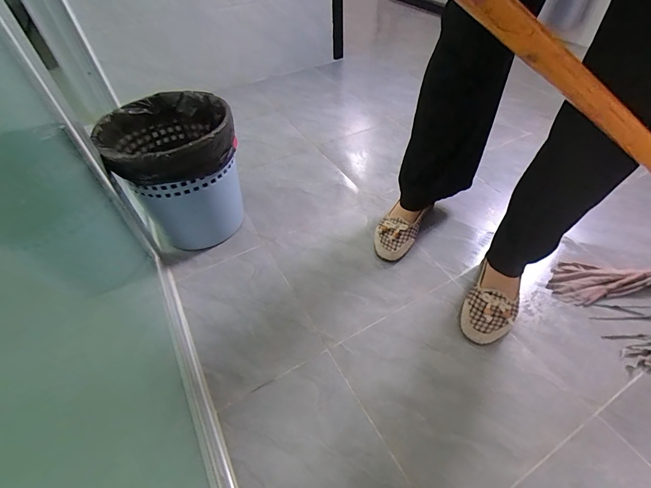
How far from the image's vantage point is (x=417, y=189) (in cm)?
73.8

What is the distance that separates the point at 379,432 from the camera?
50.7cm

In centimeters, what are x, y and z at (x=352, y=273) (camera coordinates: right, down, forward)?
(6.0, 6.4, 72.5)

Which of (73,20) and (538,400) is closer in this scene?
(538,400)

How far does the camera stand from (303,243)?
2.593 feet

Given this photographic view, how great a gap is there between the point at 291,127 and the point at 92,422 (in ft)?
3.316

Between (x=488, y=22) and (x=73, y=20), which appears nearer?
(x=488, y=22)

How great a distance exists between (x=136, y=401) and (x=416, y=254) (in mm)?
657

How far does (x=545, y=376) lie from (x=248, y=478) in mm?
499

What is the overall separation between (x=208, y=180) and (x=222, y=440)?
462 mm

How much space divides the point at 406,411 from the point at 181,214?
583 mm

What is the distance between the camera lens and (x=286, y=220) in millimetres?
851

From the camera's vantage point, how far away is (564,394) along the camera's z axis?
53.6 centimetres

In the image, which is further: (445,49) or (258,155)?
(258,155)

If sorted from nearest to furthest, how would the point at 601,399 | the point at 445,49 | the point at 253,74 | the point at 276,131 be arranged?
the point at 601,399 < the point at 445,49 < the point at 276,131 < the point at 253,74

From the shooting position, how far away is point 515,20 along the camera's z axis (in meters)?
0.283

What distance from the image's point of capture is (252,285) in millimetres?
713

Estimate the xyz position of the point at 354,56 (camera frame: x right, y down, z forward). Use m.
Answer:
(0.139, -0.893, 1.584)

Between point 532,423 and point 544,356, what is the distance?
0.427 feet

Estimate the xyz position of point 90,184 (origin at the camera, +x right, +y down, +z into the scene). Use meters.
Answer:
(-0.459, -0.117, 0.651)

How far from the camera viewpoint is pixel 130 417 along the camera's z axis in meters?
0.656

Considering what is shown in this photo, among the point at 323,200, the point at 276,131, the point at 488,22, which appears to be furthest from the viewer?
the point at 276,131

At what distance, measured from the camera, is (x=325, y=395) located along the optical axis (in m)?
0.553
